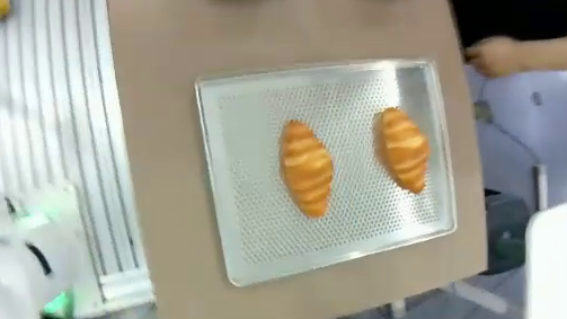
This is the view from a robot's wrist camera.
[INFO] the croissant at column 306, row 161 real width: 7.1 cm
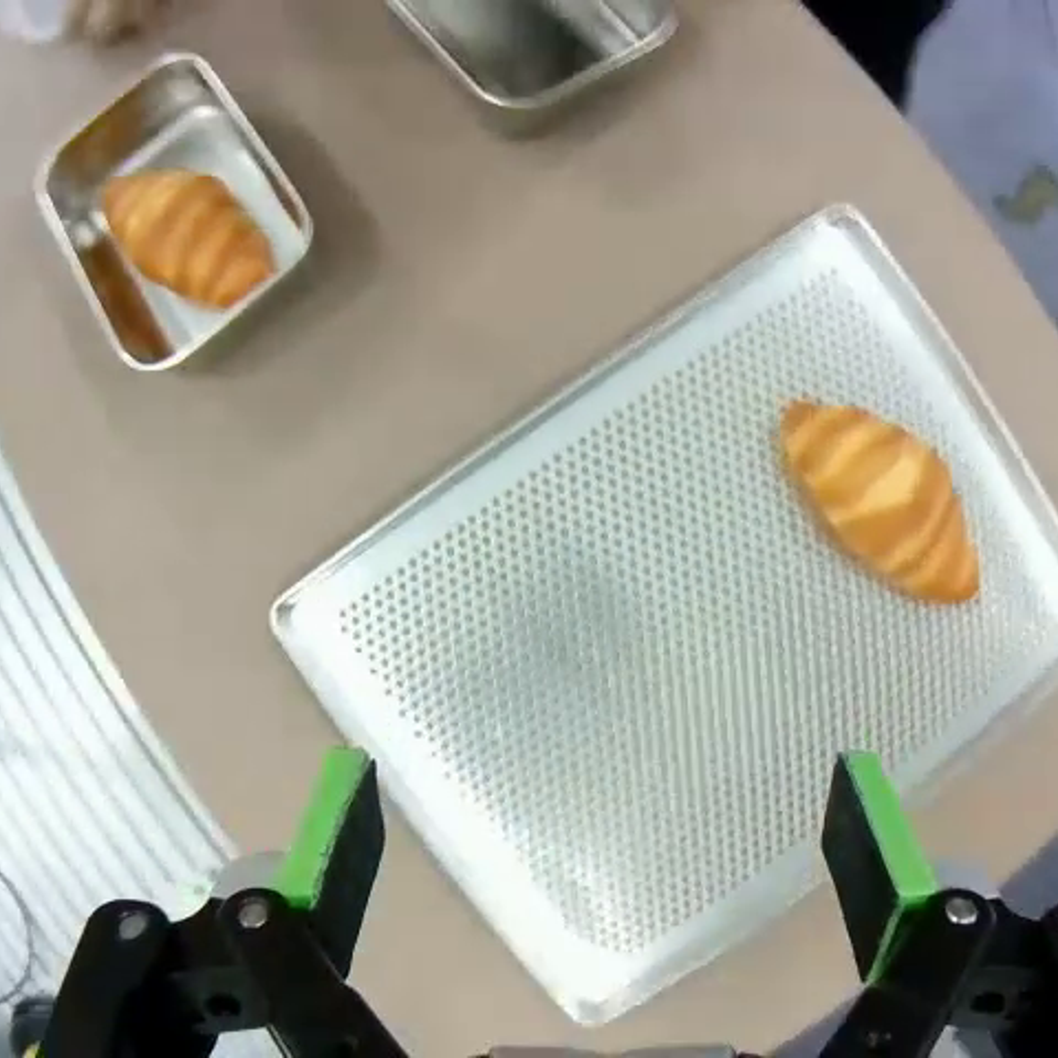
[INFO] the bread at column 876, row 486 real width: 7.1 cm
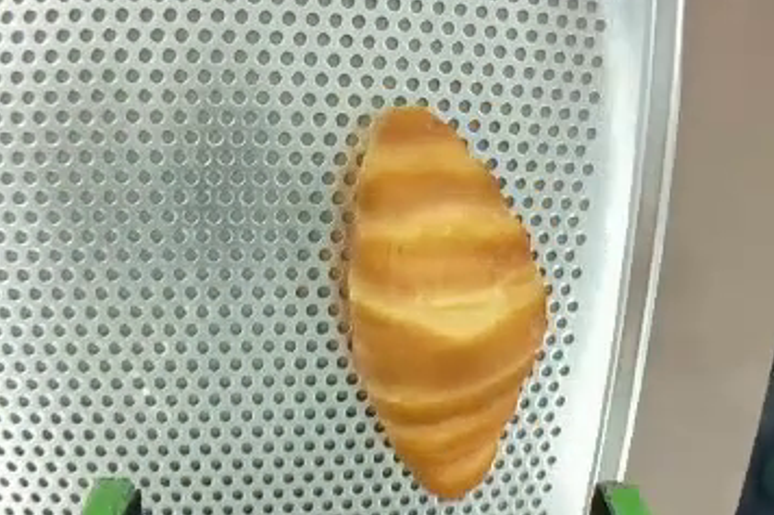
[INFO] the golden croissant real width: 6.5 cm
